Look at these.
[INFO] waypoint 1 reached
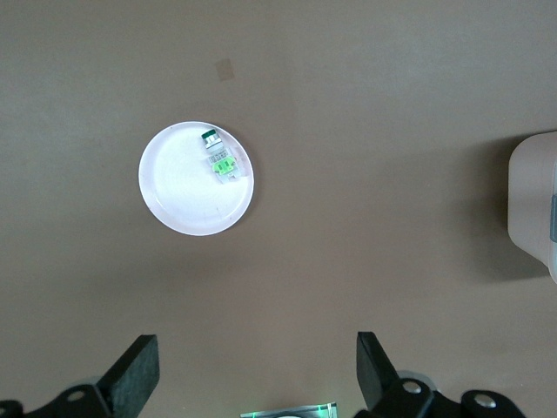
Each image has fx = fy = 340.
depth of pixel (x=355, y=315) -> roughly 621 mm
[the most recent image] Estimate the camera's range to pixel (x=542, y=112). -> roughly 537 mm
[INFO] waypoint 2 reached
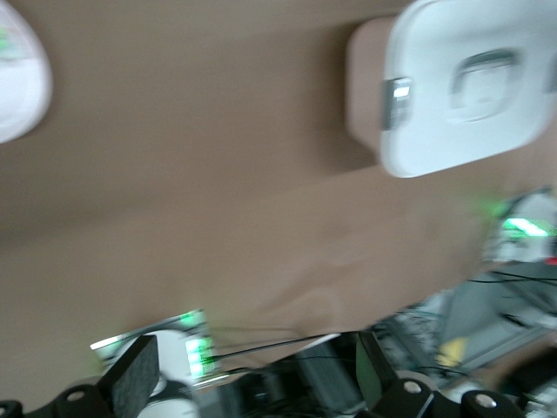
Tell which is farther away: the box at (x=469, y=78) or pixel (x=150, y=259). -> pixel (x=150, y=259)
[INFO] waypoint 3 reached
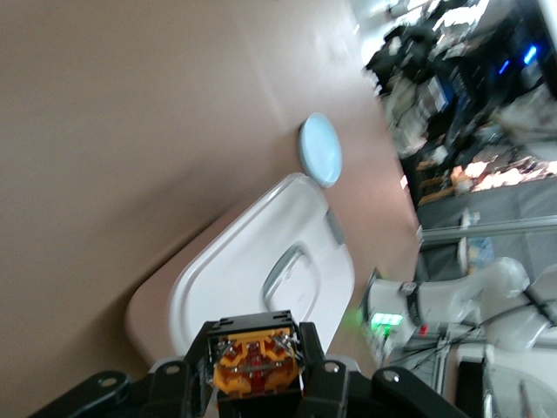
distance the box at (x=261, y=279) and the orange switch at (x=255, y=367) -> roughly 283 mm
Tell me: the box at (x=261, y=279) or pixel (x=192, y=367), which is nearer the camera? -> pixel (x=192, y=367)
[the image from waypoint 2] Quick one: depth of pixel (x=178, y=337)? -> roughly 670 mm
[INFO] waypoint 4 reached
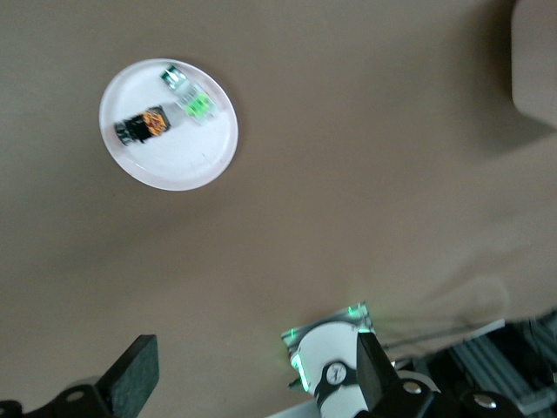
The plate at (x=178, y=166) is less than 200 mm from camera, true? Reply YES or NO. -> NO
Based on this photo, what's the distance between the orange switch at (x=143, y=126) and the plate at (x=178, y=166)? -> roughly 78 mm
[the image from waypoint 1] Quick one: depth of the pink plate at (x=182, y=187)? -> roughly 559 mm
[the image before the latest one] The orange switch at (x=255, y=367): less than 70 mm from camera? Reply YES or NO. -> NO
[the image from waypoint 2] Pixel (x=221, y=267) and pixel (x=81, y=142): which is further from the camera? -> pixel (x=221, y=267)
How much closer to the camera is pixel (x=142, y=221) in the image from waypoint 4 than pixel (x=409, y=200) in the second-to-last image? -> 1029 mm
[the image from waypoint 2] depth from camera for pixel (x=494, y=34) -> roughly 451 mm
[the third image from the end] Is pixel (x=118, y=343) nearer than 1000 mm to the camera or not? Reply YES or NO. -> YES
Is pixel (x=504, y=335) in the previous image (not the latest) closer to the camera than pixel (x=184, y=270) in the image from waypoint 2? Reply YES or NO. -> NO
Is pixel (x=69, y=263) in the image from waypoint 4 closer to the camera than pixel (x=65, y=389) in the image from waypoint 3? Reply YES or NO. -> NO
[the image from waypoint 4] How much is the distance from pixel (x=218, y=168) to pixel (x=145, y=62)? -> roughly 171 mm
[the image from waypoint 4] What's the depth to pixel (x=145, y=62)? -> roughly 434 mm
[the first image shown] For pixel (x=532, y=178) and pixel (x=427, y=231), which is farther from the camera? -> pixel (x=427, y=231)
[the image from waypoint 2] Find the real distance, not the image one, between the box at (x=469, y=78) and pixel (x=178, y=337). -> roughly 672 mm
